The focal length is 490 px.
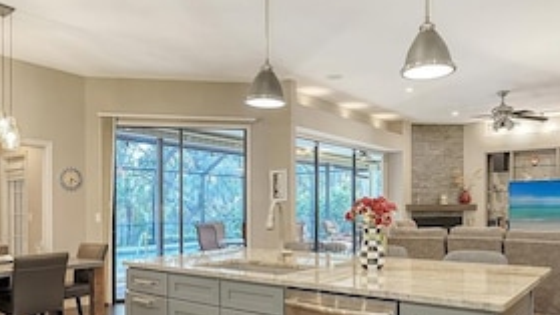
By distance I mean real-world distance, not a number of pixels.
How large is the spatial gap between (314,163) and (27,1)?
5.36 metres

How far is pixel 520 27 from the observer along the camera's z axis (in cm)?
478

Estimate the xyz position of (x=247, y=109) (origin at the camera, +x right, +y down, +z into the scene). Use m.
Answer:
(-0.41, -0.64, 6.97)

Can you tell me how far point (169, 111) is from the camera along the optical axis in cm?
680

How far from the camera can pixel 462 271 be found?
2.72m

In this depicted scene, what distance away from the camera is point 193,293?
2.97 metres

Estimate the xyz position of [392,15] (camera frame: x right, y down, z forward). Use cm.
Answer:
(107, -129, 459)

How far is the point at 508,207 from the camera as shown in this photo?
9.69 metres

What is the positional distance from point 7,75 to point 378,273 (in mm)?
5214

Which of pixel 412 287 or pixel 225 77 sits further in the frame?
pixel 225 77

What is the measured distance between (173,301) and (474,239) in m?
3.44

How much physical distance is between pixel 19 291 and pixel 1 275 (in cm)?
22

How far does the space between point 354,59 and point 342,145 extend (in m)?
3.08

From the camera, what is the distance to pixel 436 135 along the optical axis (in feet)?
34.2

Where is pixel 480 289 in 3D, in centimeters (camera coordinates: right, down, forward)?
(92, 60, 208)

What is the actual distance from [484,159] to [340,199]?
3.29m

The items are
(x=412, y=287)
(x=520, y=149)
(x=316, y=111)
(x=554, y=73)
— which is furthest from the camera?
(x=520, y=149)

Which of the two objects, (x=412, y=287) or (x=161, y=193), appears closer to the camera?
(x=412, y=287)

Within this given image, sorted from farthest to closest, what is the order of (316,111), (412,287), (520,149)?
(520,149) → (316,111) → (412,287)

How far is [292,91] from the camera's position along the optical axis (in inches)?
275

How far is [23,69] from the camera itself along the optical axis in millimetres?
6169

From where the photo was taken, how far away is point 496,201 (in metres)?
9.93

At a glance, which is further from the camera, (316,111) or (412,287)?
(316,111)
